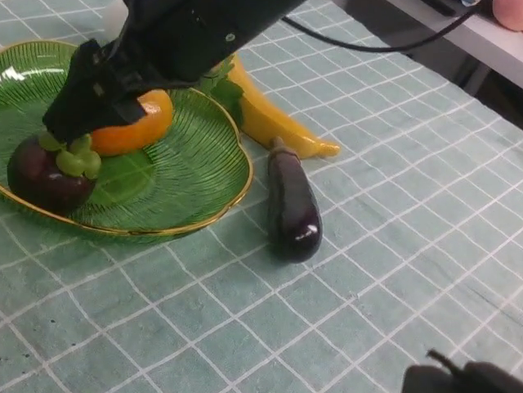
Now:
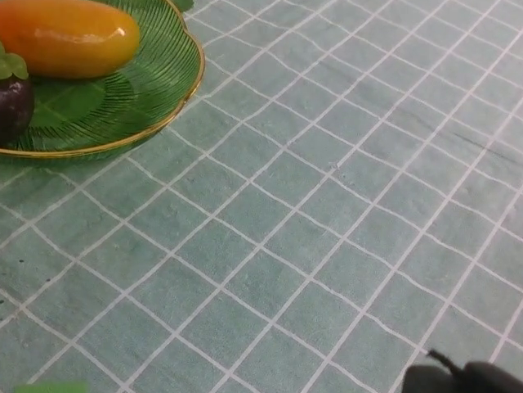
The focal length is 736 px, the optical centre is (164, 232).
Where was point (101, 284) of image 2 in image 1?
[122, 358]
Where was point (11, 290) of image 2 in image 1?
[38, 346]
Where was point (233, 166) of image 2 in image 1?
[261, 275]
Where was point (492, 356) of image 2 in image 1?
out of view
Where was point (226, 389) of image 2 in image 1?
out of view
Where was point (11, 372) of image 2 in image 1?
out of view
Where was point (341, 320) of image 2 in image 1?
out of view
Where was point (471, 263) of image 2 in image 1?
out of view
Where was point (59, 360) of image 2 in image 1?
out of view
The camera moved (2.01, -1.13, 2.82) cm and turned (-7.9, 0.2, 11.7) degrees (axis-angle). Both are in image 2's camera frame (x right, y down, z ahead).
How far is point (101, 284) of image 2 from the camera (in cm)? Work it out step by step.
Same point in image 1: (122, 358)
Lens distortion: small
With the camera's turn undone = (122, 358) rotated by (7.9, -0.2, -11.7) degrees = (136, 262)
Disparity in x = 136 - 101 = 35 px
Pixels from centre = 136 - 164 = -28 px
Depth = (focal length * move right - pixels from centre * move ahead) / disparity = (736 * 2.01 - (-28) * 2.82) / 35 = (1479.36 - (-78.96)) / 35 = 1558.32 / 35 = 44.5 cm
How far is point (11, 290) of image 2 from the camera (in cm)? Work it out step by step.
Same point in image 1: (38, 346)
Lens distortion: small
With the camera's turn undone = (38, 346) rotated by (7.9, -0.2, -11.7) degrees = (52, 267)
Disparity in x = 52 - 11 = 41 px
Pixels from centre = 52 - 164 = -112 px
Depth = (focal length * move right - pixels from centre * move ahead) / disparity = (736 * 2.01 - (-112) * 2.82) / 41 = (1479.36 - (-315.84)) / 41 = 1795.2 / 41 = 43.8 cm
